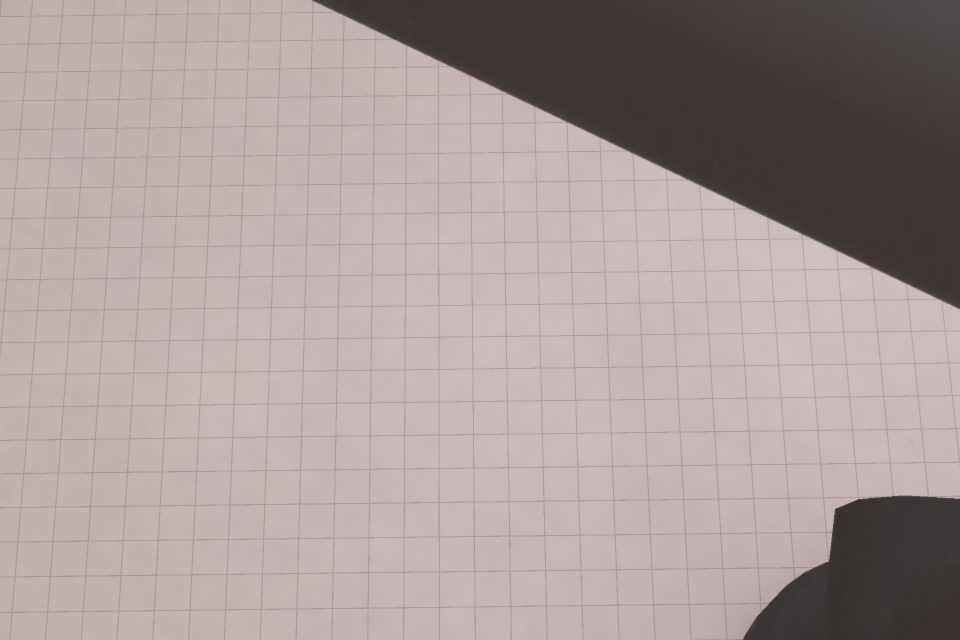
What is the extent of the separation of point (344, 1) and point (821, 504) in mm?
332

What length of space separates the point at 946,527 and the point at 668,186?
21.6 centimetres

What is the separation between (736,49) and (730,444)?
1.114 ft

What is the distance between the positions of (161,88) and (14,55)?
59 mm

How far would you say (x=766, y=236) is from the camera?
59.9cm

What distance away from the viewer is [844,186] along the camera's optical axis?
24.6 centimetres

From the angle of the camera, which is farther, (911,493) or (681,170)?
(911,493)

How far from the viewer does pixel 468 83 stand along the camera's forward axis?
621mm

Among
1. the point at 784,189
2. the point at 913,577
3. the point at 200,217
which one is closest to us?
the point at 784,189

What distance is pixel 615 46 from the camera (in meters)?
0.258

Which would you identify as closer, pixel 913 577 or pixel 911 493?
pixel 913 577

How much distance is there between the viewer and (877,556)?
0.431m

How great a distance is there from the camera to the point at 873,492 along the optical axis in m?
0.567

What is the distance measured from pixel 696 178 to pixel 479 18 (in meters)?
0.044

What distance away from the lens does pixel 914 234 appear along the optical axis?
24.4cm

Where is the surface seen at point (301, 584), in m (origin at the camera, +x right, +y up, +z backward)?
(-0.061, -0.090, -0.558)

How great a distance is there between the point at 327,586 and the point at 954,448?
0.222 metres

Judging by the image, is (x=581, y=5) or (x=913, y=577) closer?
(x=581, y=5)

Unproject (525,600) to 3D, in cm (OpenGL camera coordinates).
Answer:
(1.5, -9.5, -55.6)

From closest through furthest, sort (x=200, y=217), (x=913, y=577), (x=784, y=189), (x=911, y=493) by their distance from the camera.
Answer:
(x=784, y=189)
(x=913, y=577)
(x=911, y=493)
(x=200, y=217)

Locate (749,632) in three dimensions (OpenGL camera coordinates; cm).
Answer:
(8.7, -10.1, -53.3)

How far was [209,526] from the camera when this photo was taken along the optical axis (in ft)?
1.854

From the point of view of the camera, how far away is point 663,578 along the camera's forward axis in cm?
55.8
